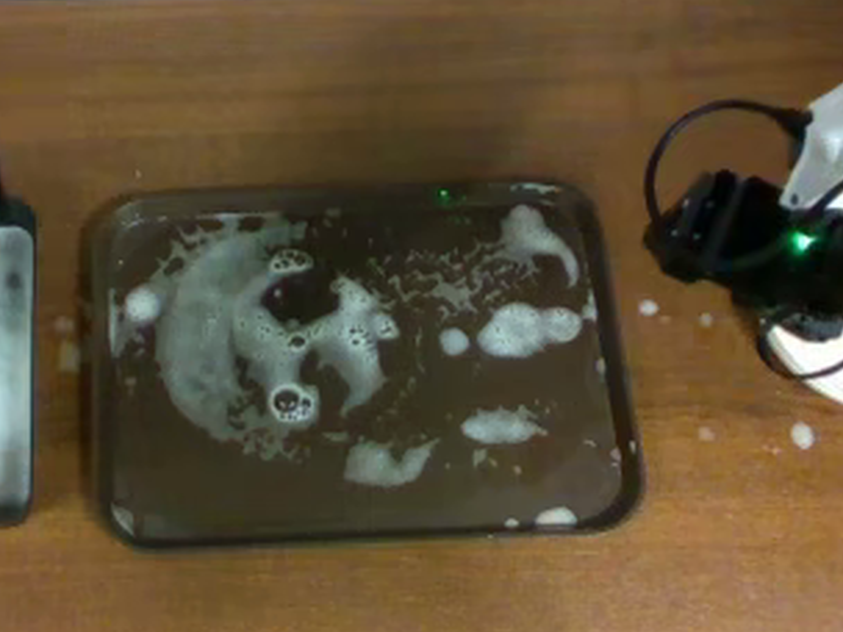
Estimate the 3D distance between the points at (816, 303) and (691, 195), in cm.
10.3
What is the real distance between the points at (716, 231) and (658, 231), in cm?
6.5
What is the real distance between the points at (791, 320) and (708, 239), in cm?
6.8
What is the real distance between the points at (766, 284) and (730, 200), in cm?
5.2
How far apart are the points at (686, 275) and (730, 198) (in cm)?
5.1
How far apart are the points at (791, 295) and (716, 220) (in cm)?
6.3
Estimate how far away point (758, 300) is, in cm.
73.1
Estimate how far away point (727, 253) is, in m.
0.72
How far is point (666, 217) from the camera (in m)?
0.79
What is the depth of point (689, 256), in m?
0.74
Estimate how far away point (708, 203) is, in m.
0.74
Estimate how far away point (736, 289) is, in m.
0.73
